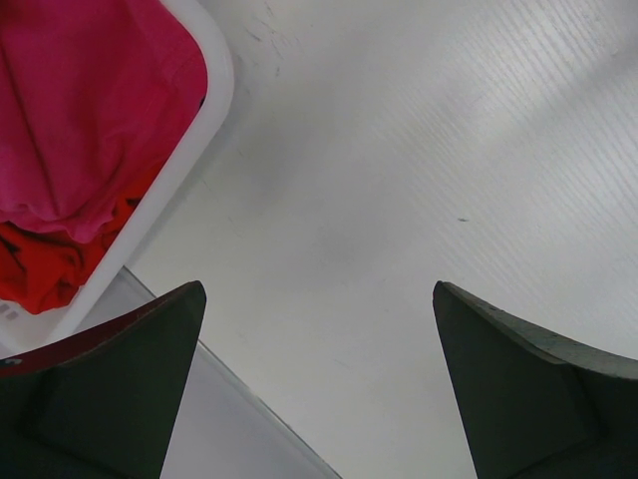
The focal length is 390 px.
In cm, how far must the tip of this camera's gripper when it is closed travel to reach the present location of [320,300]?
21.0

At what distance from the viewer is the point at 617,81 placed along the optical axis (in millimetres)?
234

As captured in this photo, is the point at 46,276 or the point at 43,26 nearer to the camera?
the point at 43,26

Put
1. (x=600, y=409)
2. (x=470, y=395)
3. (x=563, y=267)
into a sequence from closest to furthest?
(x=600, y=409) → (x=470, y=395) → (x=563, y=267)

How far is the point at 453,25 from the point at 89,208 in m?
0.266

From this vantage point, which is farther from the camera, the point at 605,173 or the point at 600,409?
the point at 605,173

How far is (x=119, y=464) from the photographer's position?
0.089 metres

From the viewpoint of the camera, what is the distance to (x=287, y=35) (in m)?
0.271

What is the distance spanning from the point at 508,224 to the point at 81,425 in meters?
0.284

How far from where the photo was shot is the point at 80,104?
215 mm

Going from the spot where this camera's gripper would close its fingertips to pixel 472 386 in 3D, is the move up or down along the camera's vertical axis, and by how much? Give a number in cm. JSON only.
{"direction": "down", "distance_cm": 2.4}

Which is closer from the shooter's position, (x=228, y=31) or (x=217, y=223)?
(x=228, y=31)

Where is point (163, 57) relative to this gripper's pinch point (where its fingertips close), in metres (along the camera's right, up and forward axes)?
(-0.078, 0.112, 0.046)

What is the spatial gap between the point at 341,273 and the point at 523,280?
0.475 feet

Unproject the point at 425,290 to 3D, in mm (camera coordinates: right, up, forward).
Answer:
(86, -38, 326)

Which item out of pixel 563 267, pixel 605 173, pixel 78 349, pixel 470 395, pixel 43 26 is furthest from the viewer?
pixel 563 267

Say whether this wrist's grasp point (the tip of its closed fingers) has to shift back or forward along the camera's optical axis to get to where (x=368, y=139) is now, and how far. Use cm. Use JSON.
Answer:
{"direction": "forward", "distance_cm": 13.7}

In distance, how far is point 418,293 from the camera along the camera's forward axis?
0.329m

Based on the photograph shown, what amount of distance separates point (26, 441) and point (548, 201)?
0.986 ft

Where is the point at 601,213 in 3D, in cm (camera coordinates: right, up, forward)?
(19.2, 2.2, 26.6)

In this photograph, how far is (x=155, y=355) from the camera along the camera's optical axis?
0.355ft

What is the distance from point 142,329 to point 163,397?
0.087 ft

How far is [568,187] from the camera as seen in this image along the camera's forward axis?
0.265m

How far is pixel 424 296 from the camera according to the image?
329 mm

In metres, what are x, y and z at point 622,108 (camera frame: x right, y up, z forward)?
(0.185, 0.085, 0.239)

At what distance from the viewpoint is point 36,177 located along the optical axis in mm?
217

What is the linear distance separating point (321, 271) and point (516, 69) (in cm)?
20.8
